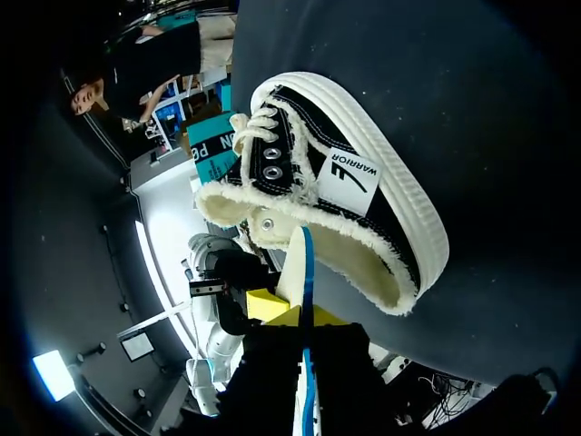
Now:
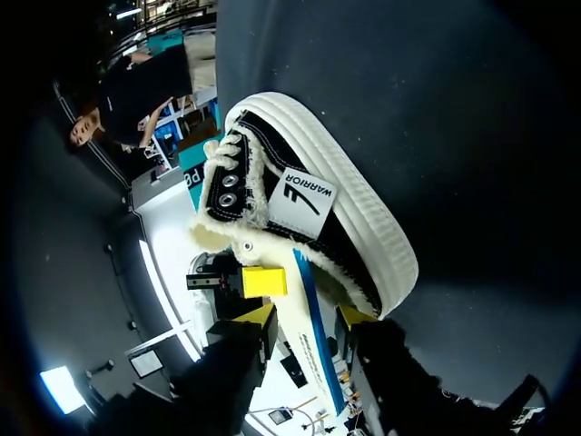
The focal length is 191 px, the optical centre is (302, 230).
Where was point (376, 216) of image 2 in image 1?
[417, 197]
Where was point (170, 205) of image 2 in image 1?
[169, 187]
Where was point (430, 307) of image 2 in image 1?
[453, 291]
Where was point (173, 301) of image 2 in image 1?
[167, 284]
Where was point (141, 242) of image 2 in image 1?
[137, 223]
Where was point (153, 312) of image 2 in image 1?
[146, 295]
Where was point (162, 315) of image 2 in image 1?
[155, 298]
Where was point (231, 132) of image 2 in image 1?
[264, 105]
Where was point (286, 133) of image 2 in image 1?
[329, 108]
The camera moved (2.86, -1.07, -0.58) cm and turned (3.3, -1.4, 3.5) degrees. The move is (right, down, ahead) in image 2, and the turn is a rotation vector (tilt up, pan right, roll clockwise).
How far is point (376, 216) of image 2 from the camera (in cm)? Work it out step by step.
Same point in image 1: (417, 197)
Lens distortion: too large to triangulate
Depth by eye ≈ 11.0 cm
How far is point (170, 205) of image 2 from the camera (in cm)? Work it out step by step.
Same point in image 1: (169, 187)
Lens distortion: too large to triangulate
Depth by eye ≈ 236.5 cm
